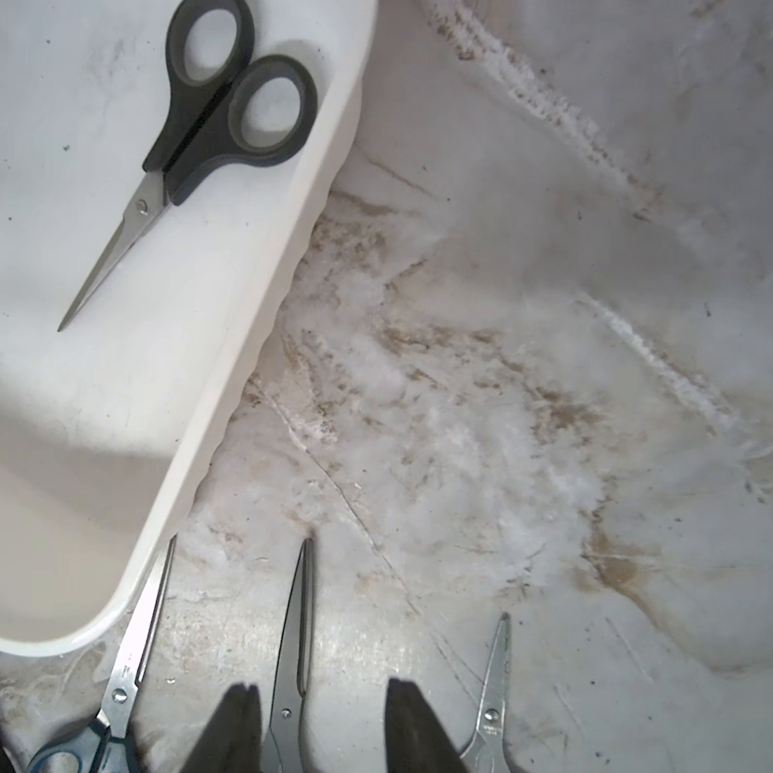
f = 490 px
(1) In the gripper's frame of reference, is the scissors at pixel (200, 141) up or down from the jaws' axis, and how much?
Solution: Move 95 millimeters up.
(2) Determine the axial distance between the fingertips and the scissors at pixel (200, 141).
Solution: 147 millimeters from the fingertips.
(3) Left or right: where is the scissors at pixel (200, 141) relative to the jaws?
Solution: I'd say left.
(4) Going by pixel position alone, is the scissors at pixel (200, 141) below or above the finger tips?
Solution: In the image, the scissors at pixel (200, 141) is above the finger tips.
